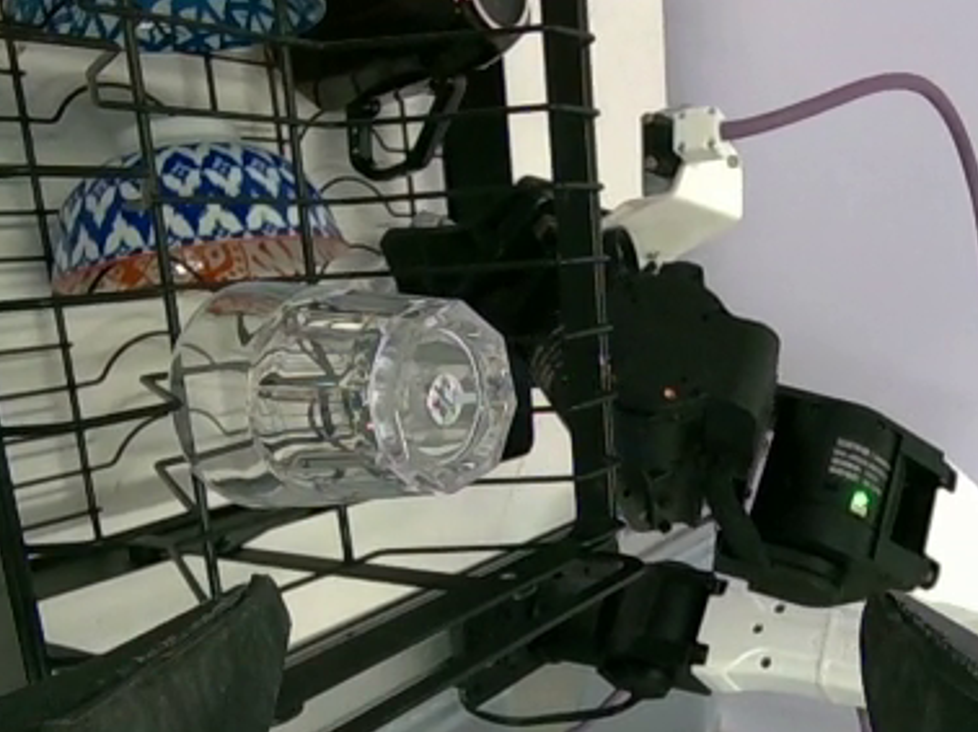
> If a lamp at the camera lit two equally pale objects, which would get less light, the black mug or the cup?
the black mug
> Judging sizes from this photo as if everything were the same distance away, would you underestimate or overestimate the size of the cup relative to the black mug?
overestimate
> In a selfie-style mirrored version of this photo, is the small blue patterned bowl @ x=231, y=208 on the right side?
yes
> From the camera's view, if the gripper moved a little rightward, would the space between it and the black mug get smaller or larger?
larger
> Would lifting the cup straight up in the picture leave it on the left side of the image?
yes
> To push the cup off the farther of the photo's left and right edges, which side of it do I poke, right or left?
left
